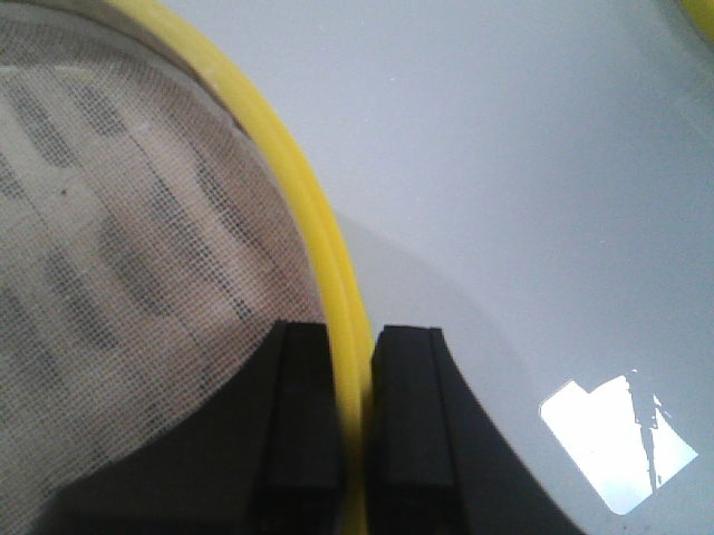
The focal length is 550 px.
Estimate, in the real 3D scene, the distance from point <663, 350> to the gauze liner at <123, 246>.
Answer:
About 209mm.
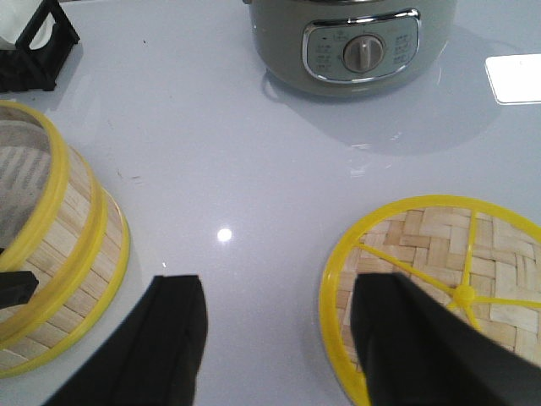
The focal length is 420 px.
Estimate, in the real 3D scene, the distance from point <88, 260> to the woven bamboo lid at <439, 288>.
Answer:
About 294mm.
